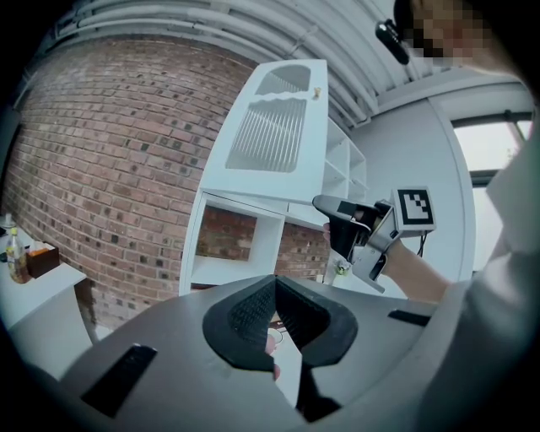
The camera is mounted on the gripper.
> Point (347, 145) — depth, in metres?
0.725 m from the camera.
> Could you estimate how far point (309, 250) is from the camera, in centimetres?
About 93.7 cm from the camera.
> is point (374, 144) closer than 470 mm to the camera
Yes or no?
no
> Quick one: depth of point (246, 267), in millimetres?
Somewhere near 513 mm.
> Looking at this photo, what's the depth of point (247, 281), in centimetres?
9.4 cm from the camera.
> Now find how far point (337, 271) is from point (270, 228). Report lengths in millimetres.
Close to 657 mm.
